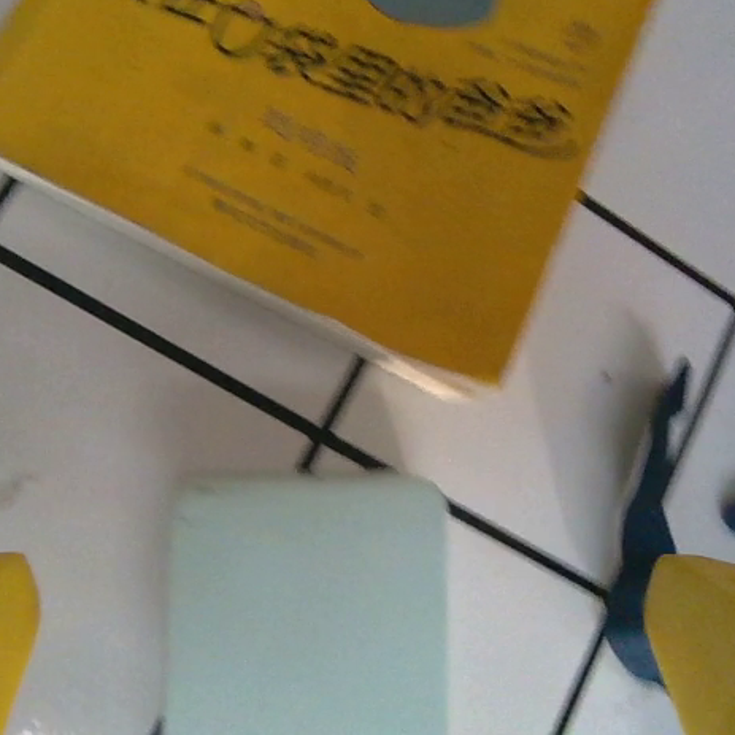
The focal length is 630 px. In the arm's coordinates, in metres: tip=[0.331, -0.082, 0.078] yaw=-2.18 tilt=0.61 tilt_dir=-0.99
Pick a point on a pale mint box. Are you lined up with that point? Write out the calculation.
Pale mint box: at (311, 608)
Going straight down, the gripper lands at: (286, 532)
Offset right in the picture ≈ 0.006 m
Offset up in the picture ≈ -0.017 m
Picture right, in the arm's axes = (cos(yaw), sin(yaw)) = (cos(-2.18), sin(-2.18)) = (-0.572, -0.820)
Picture up, in the arm's axes = (-sin(yaw), cos(yaw)) = (0.820, -0.572)
Move = offset right × picture right + offset up × picture up = 0.006 × (-0.572, -0.820) + (-0.017) × (0.820, -0.572) = (-0.017, 0.005) m
Goal = tip + move = (0.331, -0.082) + (-0.017, 0.005) = (0.314, -0.077) m
Length of the move = √((-0.017)² + 0.005²) = 0.018 m
Lined up (within 0.02 m)? 0.018 < 0.02, so yes
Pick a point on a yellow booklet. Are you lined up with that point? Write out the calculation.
Yellow booklet: at (316, 130)
Going straight down, the gripper lands at: (286, 532)
Offset right in the picture ≈ 0.008 m
Offset up in the picture ≈ 0.096 m
Picture right, in the arm's axes = (cos(yaw), sin(yaw)) = (cos(-2.18), sin(-2.18)) = (-0.572, -0.820)
Picture up, in the arm's axes = (-sin(yaw), cos(yaw)) = (0.820, -0.572)
Move = offset right × picture right + offset up × picture up = 0.008 × (-0.572, -0.820) + 0.096 × (0.820, -0.572) = (0.074, -0.061) m
Goal = tip + move = (0.331, -0.082) + (0.074, -0.061) = (0.405, -0.143) m
Length of the move = √(0.074² + (-0.061)²) = 0.096 m
Lined up (within 0.02 m)? 0.096 ≥ 0.02, so no
